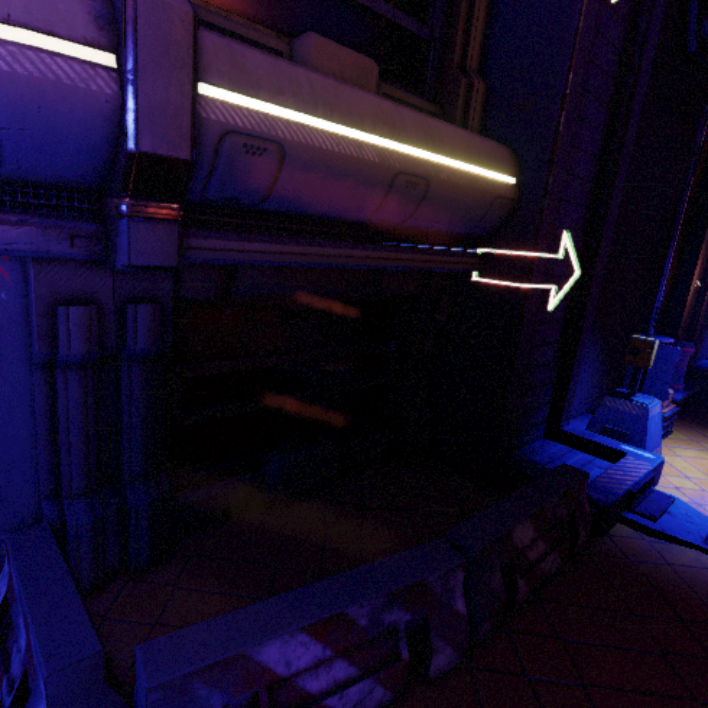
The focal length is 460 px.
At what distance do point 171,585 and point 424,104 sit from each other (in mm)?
6261

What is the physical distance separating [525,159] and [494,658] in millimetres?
5584

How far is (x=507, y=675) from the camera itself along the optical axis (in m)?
3.88

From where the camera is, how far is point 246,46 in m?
3.42

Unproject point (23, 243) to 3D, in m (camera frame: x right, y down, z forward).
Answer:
(-2.15, -0.72, 2.83)

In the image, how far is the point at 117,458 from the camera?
165 inches

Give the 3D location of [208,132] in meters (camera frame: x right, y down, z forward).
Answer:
(-1.03, -1.56, 3.16)

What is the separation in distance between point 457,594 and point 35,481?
3.68 meters

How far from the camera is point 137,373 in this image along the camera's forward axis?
13.2 feet

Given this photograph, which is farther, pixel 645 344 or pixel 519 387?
pixel 645 344

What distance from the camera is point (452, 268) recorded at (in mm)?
6240

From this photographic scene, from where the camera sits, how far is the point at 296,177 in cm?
385

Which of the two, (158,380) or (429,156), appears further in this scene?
(429,156)

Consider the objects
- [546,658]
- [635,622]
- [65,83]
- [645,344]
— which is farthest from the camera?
[645,344]

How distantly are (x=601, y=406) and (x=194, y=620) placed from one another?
763 cm

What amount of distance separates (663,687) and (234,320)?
506 centimetres

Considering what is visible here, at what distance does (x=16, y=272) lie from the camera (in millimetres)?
3371

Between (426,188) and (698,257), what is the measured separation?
35.0 feet

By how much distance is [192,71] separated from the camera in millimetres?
2871

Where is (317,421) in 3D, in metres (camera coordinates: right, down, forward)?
(-0.55, 0.93, 6.44)

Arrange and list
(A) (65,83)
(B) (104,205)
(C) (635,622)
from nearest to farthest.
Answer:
1. (A) (65,83)
2. (B) (104,205)
3. (C) (635,622)

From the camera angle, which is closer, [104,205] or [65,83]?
[65,83]

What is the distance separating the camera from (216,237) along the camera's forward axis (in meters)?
3.76
